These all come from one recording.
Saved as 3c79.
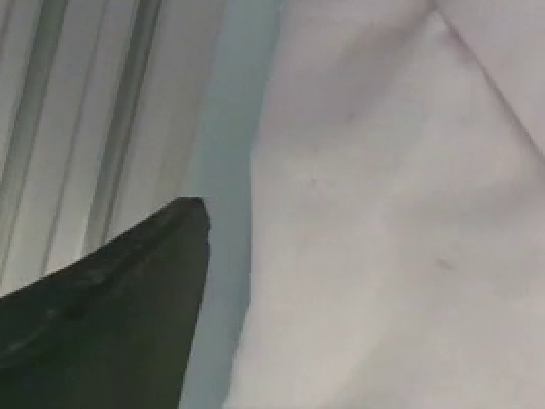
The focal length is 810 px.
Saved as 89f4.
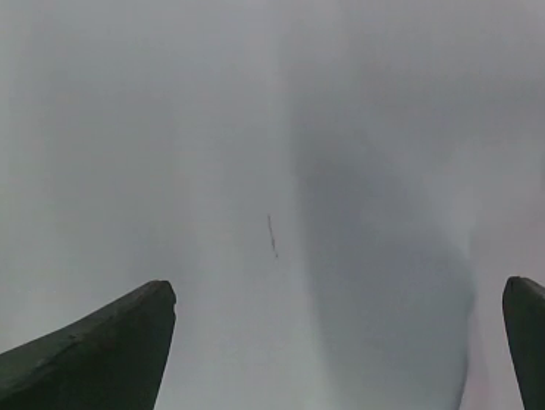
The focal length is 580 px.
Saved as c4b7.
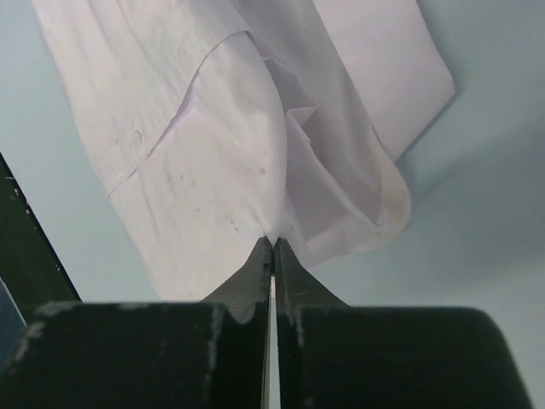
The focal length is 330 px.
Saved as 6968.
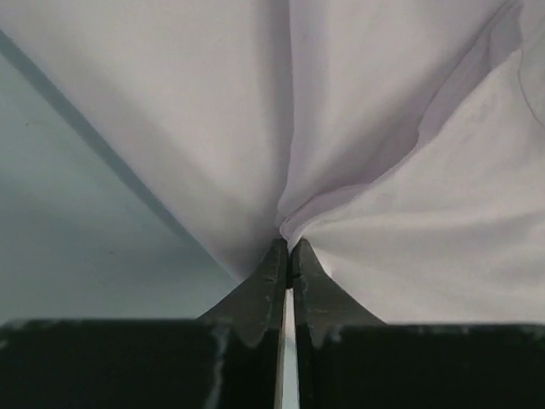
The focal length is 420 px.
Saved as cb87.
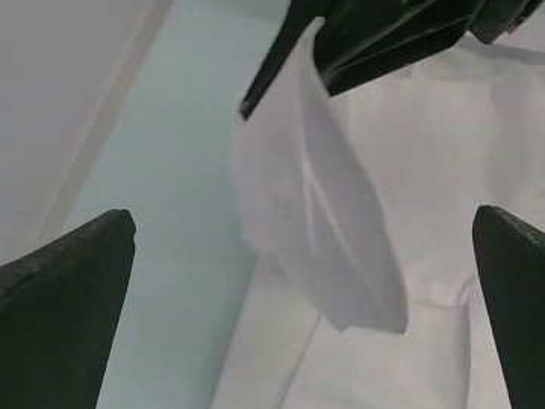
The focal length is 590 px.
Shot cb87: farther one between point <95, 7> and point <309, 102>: point <95, 7>
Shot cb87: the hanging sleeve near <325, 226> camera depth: 17.3 cm
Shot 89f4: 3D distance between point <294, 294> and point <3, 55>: 18.6 cm
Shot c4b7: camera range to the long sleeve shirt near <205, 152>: 18.3 cm
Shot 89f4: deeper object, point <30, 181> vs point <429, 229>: point <429, 229>
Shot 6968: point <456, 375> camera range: 3.1 cm
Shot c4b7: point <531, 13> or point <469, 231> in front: point <531, 13>
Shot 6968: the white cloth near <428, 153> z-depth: 15.5 cm
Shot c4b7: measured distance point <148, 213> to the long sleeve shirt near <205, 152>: 7.9 cm
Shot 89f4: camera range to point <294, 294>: 32.5 cm
